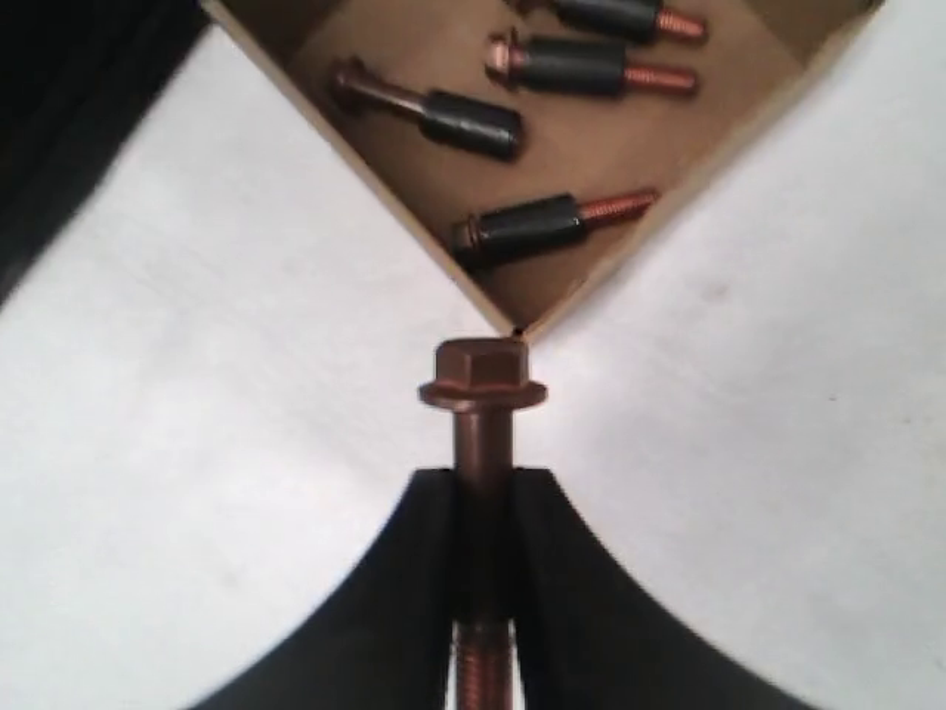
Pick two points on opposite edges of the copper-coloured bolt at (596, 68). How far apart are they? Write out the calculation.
Physical size ≈ 9.2 cm
Endpoints: (487, 54), (699, 83)
Size in pixels = √((699 - 487)² + (83 - 54)²) = 214 px
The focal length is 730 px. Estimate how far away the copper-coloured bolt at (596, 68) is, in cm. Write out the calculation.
Depth = focal length · physical size / size in pixels = 730 · 9.2 / 214 = 31.4 cm
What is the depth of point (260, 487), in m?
0.329
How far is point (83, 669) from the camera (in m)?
0.332
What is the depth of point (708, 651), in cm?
6.9
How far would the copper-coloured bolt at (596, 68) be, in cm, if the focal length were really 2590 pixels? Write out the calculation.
Depth = focal length · physical size / size in pixels = 2590 · 9.2 / 214 = 111.3 cm
